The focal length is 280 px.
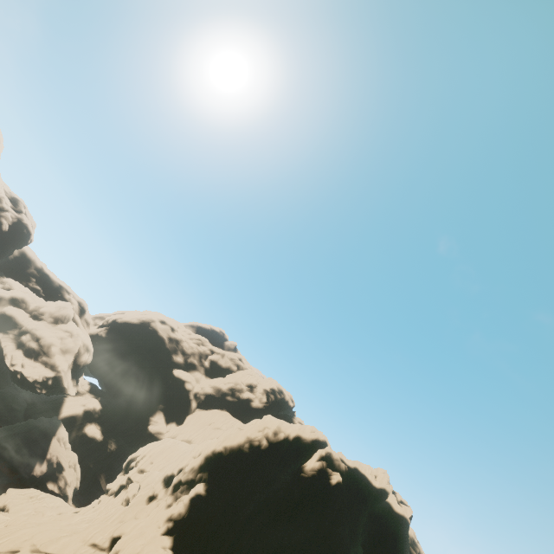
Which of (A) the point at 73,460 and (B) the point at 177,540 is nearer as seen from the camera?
(B) the point at 177,540

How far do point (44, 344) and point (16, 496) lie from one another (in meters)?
38.9

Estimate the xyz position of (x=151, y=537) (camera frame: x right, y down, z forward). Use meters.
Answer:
(-12.89, 26.62, 28.34)

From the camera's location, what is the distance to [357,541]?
33.1m

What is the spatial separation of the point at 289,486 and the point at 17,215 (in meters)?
76.4

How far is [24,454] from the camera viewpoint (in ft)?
190

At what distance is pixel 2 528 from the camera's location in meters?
30.3

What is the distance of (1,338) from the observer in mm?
68062

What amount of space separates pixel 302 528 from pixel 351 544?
7128 mm

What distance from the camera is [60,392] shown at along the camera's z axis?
225ft

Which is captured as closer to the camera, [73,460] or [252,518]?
[252,518]

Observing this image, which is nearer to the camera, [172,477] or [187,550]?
[187,550]

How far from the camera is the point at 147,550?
1054 inches

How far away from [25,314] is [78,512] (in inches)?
2285

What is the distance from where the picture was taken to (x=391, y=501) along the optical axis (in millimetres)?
39719

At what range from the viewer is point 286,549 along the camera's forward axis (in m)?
29.9

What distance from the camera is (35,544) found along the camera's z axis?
2702 cm

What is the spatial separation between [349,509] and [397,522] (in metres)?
11.7

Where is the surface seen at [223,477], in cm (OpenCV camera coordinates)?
(-613, 2307, 3189)

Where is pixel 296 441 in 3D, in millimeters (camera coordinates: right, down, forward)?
(2432, 20594, 34594)

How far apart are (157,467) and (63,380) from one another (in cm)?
3981

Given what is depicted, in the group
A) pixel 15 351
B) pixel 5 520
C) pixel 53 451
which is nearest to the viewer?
pixel 5 520

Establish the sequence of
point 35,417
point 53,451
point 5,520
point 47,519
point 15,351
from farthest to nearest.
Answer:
point 35,417 → point 15,351 → point 53,451 → point 47,519 → point 5,520
